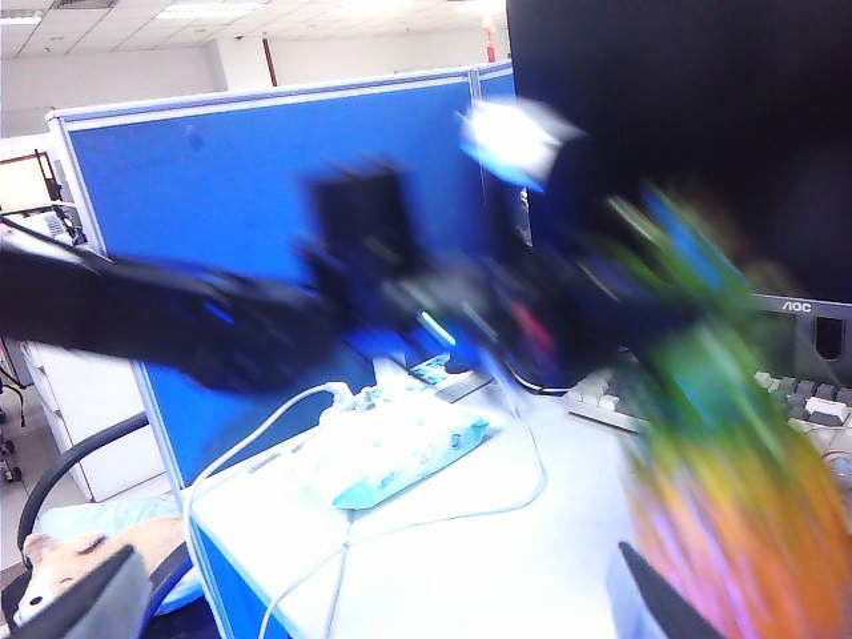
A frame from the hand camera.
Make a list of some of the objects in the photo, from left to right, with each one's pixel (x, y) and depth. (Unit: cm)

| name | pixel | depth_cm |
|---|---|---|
| plush dog toy | [57, 565] | 94.2 |
| blue partition panel | [225, 187] | 74.5 |
| white tissue pack | [361, 455] | 68.1 |
| black AOC monitor | [742, 108] | 54.5 |
| keyboard | [823, 412] | 62.5 |

